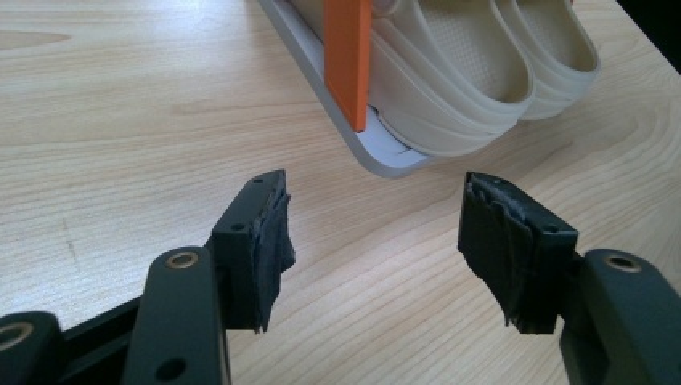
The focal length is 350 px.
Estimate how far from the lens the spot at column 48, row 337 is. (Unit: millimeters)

roughly 52 mm

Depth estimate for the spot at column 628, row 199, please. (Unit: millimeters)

roughly 301 mm

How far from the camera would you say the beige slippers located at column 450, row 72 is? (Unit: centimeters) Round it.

roughly 18 cm

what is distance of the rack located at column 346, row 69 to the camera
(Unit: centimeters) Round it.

roughly 19 cm

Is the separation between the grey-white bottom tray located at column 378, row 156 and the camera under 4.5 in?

no

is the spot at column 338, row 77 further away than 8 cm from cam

yes

